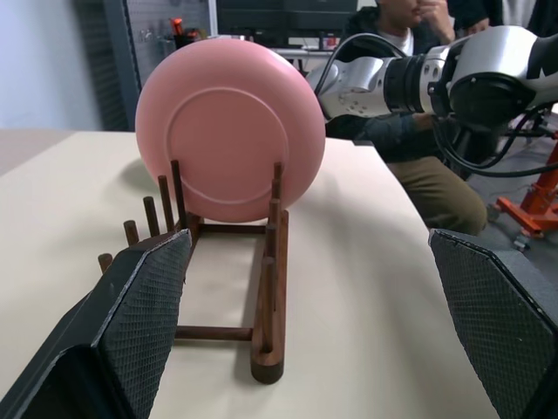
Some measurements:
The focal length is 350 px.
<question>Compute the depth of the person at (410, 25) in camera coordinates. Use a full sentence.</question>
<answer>The person at (410, 25) has a depth from the camera of 930 millimetres.</answer>
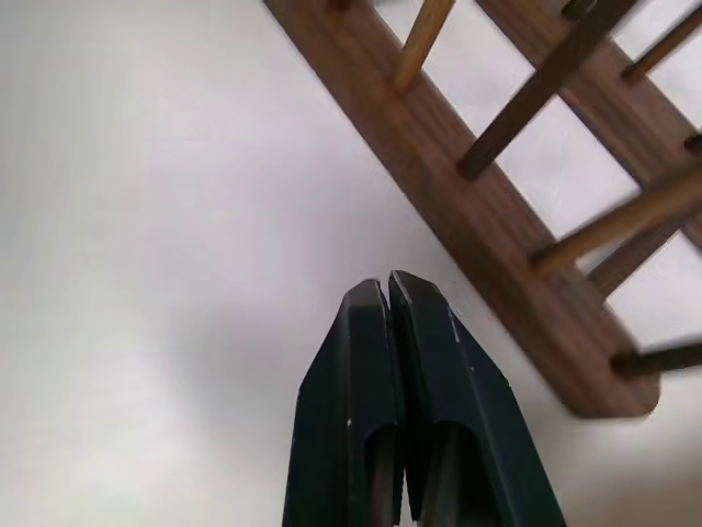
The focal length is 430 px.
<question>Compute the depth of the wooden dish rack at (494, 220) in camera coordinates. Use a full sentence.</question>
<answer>The wooden dish rack at (494, 220) has a depth from the camera of 137 millimetres.</answer>
